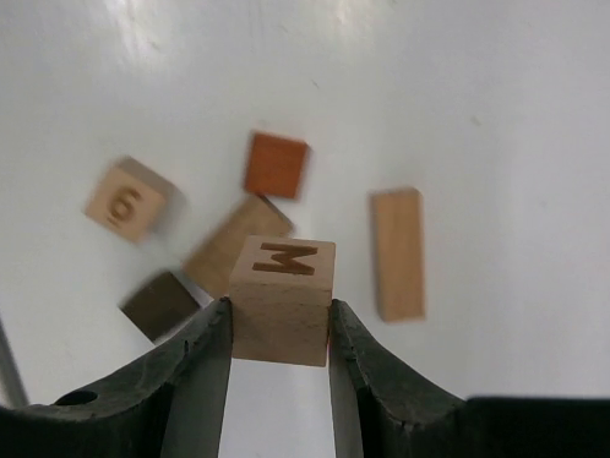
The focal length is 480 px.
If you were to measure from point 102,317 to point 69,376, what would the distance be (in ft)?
0.15

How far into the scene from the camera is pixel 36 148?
24.9 centimetres

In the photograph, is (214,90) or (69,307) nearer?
(214,90)

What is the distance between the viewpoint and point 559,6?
0.803 ft

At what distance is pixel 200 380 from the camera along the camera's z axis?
0.10m

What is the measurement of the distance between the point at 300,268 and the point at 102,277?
0.17m

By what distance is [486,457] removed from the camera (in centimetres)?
3.2

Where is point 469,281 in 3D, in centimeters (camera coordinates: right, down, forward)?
(9.7, 3.1, 28.4)

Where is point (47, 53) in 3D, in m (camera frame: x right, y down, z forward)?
(-0.127, -0.086, 0.236)

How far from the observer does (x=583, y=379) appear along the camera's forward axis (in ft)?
1.01

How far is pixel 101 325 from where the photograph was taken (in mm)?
279

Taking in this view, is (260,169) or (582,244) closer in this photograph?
(260,169)

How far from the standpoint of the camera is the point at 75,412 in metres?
0.06

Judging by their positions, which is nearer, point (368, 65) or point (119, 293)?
point (368, 65)

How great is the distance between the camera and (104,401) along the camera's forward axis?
70 millimetres

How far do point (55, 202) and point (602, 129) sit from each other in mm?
299

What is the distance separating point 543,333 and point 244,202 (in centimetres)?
20.2

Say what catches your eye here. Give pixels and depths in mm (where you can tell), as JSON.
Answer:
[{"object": "reddish-brown block", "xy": [276, 164], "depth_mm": 245}, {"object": "brownish bar", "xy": [239, 243]}, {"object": "dark brown block", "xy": [161, 305], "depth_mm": 259}, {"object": "tan bar", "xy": [398, 254], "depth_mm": 262}]
